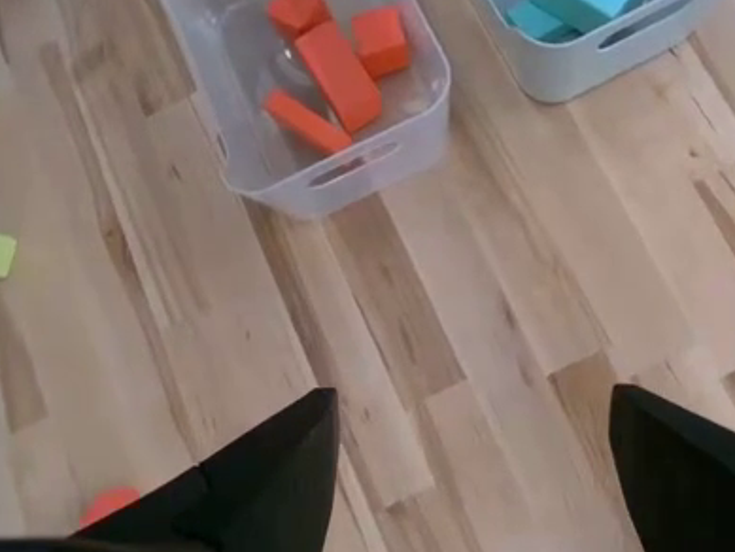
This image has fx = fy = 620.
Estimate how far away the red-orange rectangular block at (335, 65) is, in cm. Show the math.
Physical size ≈ 6.9 cm
Endpoints: (313, 28), (369, 122)
Apparent size = sqrt((369 - 313)^2 + (122 - 28)^2) = 109 px
Depth = focal length * physical size / apparent size = 620 * 6.9 / 109 = 39.2 cm
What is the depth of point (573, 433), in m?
0.368
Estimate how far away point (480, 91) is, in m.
0.411
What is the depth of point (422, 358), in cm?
38.8
